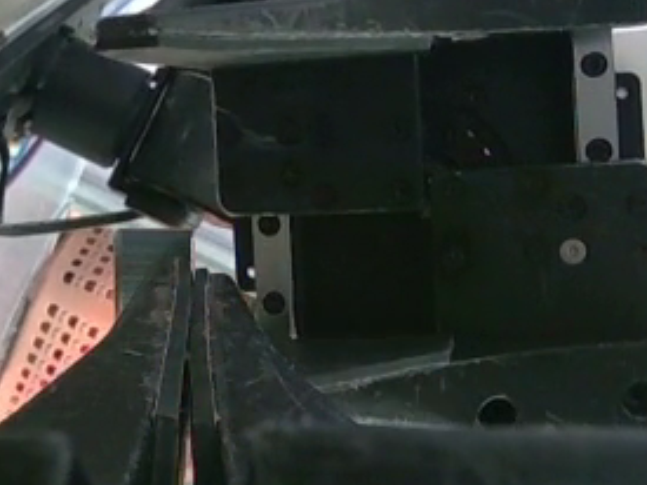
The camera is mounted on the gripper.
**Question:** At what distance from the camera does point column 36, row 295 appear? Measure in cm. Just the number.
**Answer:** 91.0

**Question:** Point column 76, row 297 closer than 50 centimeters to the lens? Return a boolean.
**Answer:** false

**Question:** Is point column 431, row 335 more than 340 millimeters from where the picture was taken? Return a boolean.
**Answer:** false

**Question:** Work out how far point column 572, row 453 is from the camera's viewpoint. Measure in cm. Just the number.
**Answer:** 3.6

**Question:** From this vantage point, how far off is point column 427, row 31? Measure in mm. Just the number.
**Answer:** 187

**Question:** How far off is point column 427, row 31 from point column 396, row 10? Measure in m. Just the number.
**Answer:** 0.008

